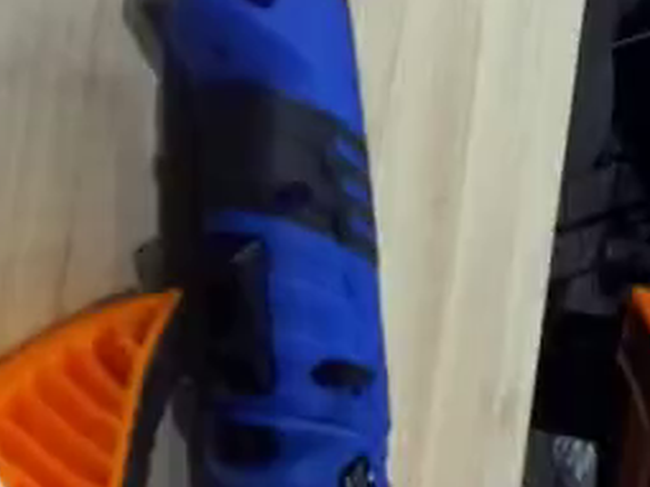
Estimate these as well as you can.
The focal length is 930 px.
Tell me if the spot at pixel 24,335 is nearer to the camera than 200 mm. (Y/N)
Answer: Y.
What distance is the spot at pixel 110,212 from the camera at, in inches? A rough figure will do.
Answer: I'd say 7 in.
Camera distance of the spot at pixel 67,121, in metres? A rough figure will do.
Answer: Depth: 0.17 m.
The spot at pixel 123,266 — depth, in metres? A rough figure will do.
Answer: It's 0.18 m away.
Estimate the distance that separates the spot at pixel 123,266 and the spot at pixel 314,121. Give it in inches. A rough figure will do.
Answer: Roughly 2 in in a straight line.
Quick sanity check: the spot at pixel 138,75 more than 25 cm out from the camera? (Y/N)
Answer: N.
